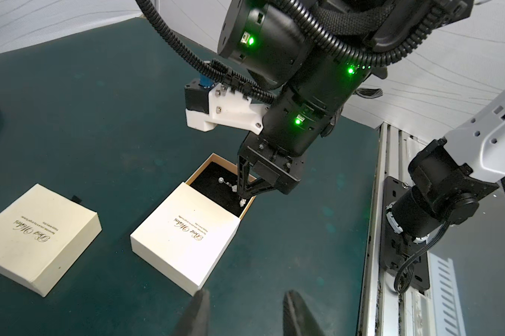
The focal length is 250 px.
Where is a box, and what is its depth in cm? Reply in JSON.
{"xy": [29, 243], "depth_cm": 24.1}
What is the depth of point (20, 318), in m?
0.231
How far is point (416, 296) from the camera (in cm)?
33.9
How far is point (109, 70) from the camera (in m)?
0.504
